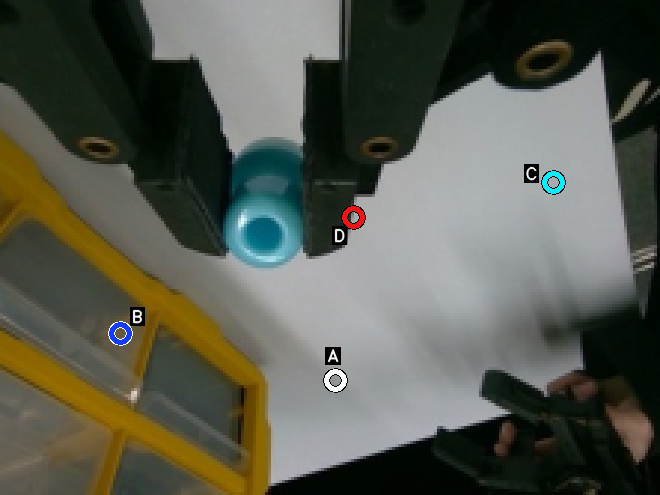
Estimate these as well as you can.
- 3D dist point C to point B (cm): 31.6
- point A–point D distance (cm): 20.2
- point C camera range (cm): 31.8
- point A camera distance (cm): 45.1
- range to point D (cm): 32.3
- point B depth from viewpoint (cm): 29.8
